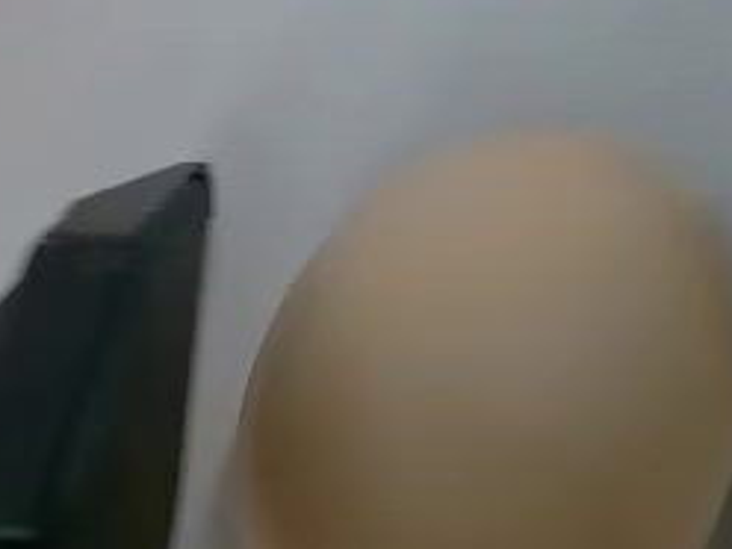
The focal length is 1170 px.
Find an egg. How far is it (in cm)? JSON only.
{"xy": [491, 420], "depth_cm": 8.2}
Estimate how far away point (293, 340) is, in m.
0.09
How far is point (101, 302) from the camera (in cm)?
7.9
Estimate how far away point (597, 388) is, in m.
0.09
